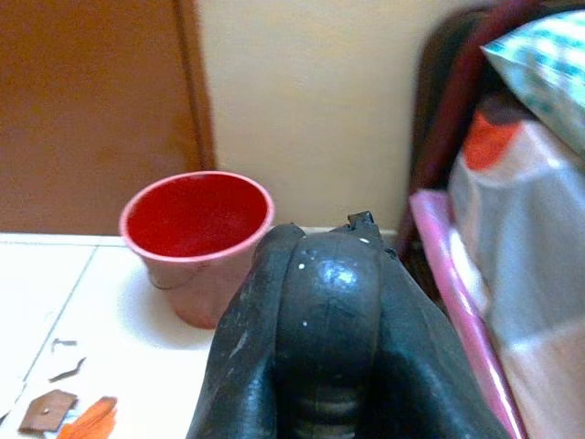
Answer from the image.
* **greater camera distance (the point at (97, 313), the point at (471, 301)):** the point at (97, 313)
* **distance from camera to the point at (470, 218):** 58.7 centimetres
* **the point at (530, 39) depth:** 49.2 centimetres
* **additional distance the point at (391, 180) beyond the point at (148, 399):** 13.3 centimetres
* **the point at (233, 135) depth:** 83.3 centimetres
